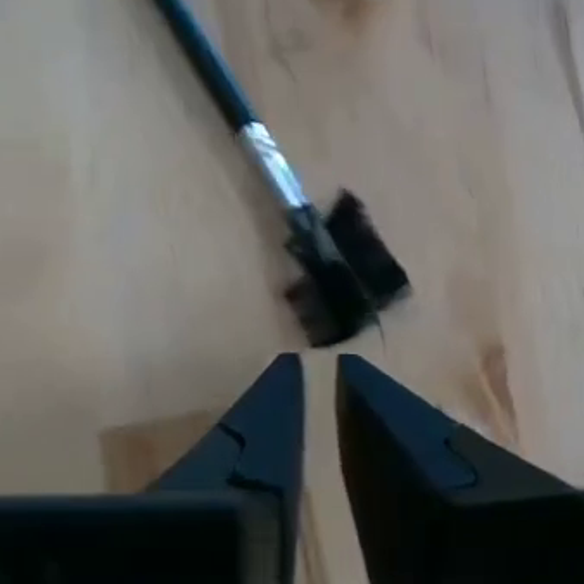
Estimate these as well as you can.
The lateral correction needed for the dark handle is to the left.
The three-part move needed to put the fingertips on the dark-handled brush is 0.7 cm right, 1.2 cm up and 1.9 cm forward.
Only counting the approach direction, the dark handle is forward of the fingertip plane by 4.1 cm.
